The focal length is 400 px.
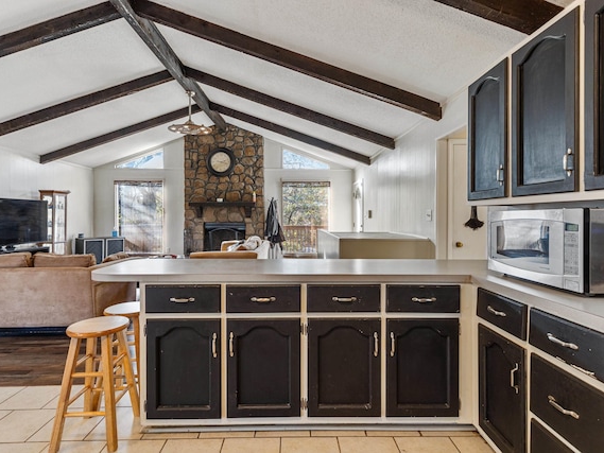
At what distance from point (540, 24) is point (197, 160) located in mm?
8268

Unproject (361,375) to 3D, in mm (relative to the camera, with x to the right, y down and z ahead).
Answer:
(319, 797, 2138)

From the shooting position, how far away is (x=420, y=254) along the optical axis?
420 cm

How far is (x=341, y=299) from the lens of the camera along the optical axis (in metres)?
2.11

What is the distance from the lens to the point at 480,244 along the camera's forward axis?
3.94 metres

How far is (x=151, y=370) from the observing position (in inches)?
82.4

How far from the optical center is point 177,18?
3818 millimetres

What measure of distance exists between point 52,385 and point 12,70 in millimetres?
3694

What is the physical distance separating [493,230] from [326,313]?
987mm

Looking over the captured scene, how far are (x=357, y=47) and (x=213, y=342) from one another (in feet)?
8.37

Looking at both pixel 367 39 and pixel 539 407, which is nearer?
pixel 539 407

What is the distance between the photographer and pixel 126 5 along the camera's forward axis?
3.62 metres

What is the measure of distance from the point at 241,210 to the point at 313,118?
4187 millimetres

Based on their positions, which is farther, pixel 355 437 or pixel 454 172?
pixel 454 172

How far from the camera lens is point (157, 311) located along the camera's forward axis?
208cm

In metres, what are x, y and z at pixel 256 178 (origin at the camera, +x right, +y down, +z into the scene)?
(-1.08, -1.13, 9.46)

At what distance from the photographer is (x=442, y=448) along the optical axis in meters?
2.05

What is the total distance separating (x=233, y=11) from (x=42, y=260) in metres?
2.99

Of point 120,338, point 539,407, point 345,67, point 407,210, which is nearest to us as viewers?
point 539,407

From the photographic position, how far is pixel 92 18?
12.7ft

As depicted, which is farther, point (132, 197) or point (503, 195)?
point (132, 197)

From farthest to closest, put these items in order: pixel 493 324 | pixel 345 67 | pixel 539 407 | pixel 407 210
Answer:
pixel 407 210, pixel 345 67, pixel 493 324, pixel 539 407

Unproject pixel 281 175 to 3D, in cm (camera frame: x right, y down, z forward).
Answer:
(-48, -122, 955)
